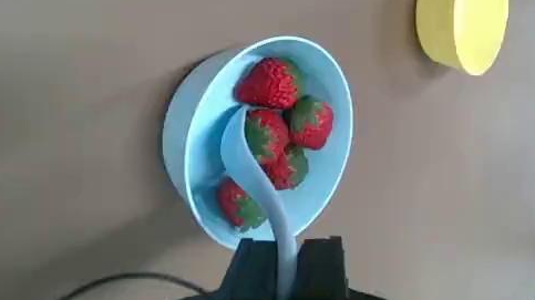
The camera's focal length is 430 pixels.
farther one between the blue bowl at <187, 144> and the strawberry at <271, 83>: the strawberry
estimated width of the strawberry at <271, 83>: 33 mm
